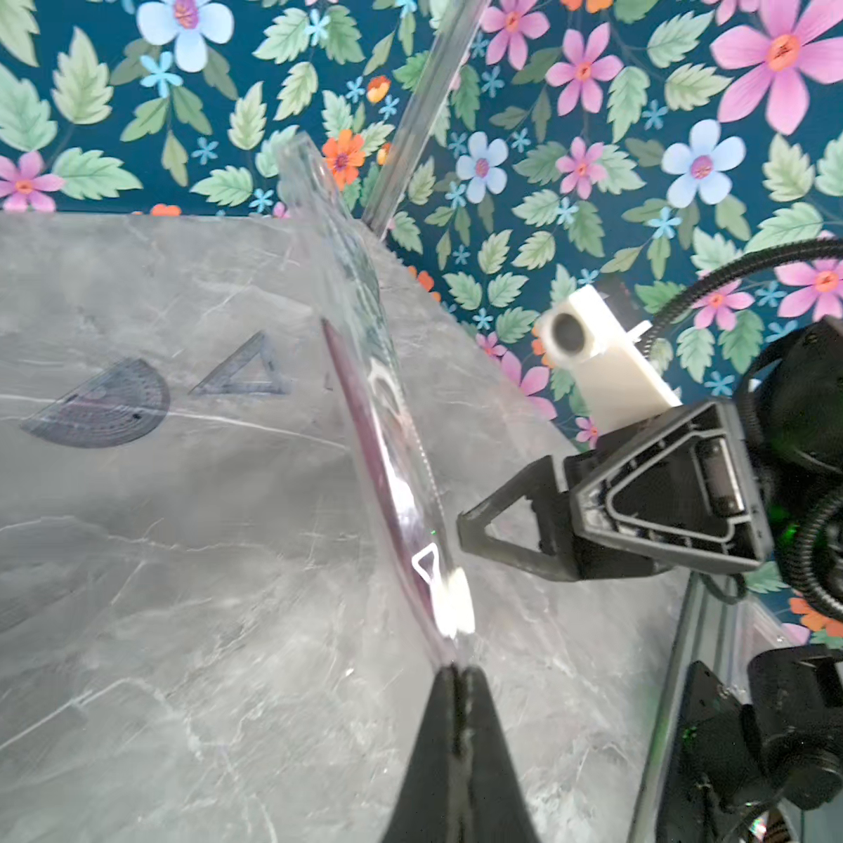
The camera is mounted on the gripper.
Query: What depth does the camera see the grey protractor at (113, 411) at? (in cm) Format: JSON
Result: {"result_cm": 35.3}
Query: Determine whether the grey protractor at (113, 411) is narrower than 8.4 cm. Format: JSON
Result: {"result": true}
